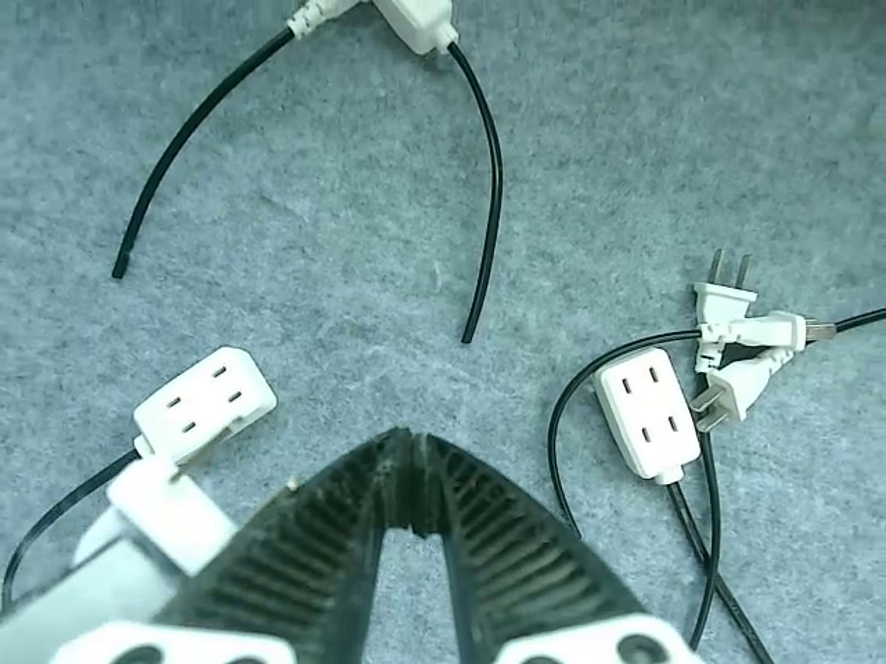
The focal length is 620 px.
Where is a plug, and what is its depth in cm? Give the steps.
Location: (641, 397)
Edge pixels: (625, 355), (673, 482)
Apparent span = sqrt((673 - 625)^2 + (482 - 355)^2) = 136 px
Real span ≈ 5.9 cm
Distance from the camera = focal length * real span / apparent span = 620 * 5.9 / 136 = 26.9 cm
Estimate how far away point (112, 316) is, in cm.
26.9
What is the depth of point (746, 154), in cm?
27.8
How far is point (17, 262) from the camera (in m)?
0.269
